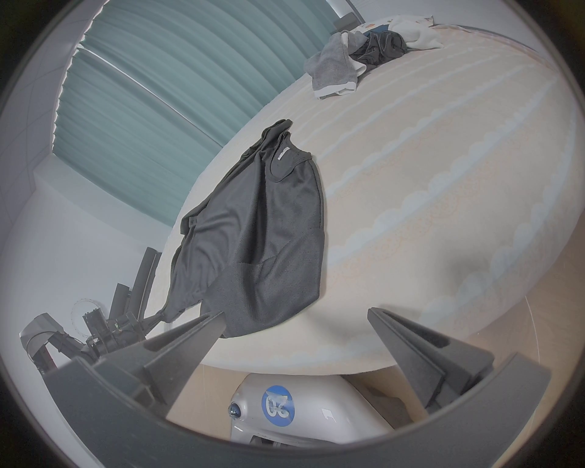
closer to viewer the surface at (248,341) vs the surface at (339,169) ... the surface at (248,341)
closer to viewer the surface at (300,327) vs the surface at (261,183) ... the surface at (300,327)
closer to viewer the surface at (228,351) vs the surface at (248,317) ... the surface at (248,317)
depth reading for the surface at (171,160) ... 144.9 cm
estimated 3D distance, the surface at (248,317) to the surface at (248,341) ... 3.6 cm
